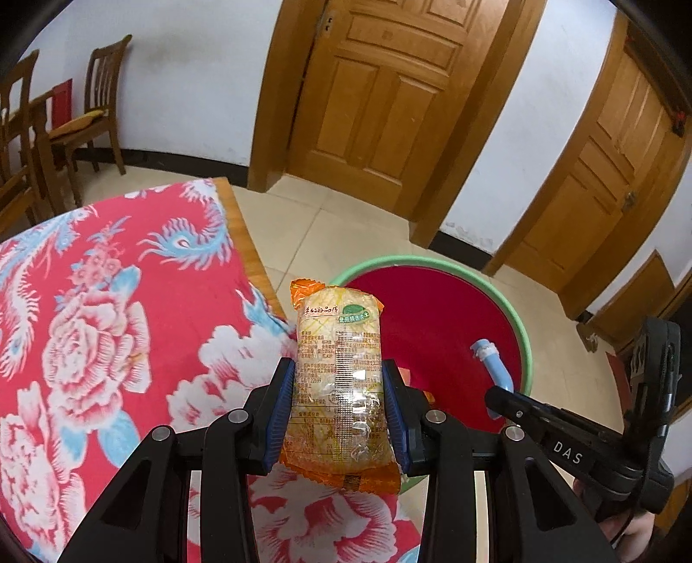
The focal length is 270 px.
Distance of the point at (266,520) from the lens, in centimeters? 10.4 cm
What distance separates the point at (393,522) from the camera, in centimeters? 11.7 cm
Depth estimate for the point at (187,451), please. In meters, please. 0.062 m
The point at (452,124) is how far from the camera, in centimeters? 100.8 cm
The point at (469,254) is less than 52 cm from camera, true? no
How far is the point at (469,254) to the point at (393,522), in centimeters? 138.3 cm
